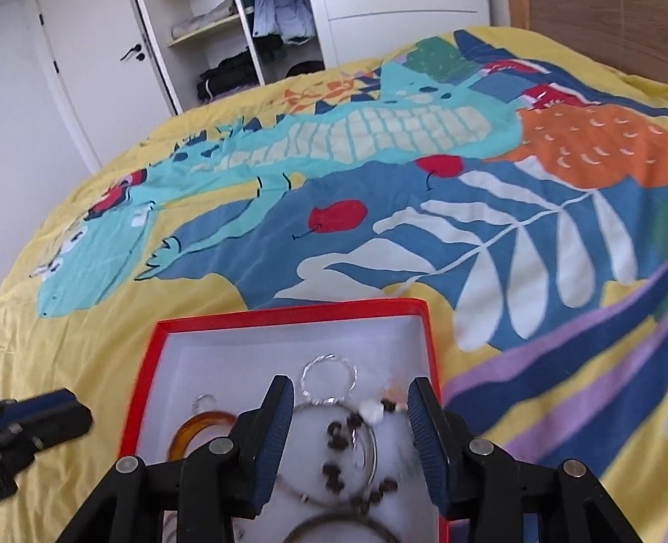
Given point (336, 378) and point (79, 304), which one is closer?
point (336, 378)

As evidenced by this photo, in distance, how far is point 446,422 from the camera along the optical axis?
0.090 metres

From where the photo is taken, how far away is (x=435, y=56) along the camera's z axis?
2.135 ft

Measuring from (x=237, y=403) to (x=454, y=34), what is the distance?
90.0 centimetres

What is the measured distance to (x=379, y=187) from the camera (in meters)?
0.341

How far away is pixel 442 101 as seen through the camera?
517 millimetres

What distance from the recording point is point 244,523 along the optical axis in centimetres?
14.8

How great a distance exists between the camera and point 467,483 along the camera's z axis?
0.205 feet

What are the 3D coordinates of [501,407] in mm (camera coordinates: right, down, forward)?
(96, 76, 156)

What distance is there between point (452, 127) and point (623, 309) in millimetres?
354

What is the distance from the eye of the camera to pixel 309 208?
1.138 ft

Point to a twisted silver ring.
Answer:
(329, 377)

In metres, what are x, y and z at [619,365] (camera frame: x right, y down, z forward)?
(0.186, 0.056, 0.143)

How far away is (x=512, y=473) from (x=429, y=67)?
2.741ft

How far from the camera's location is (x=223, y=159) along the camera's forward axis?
53.0 centimetres

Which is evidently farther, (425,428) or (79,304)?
(79,304)

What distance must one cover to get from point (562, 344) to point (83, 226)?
0.812 meters

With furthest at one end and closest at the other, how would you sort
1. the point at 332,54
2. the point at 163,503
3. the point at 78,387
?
the point at 332,54
the point at 78,387
the point at 163,503
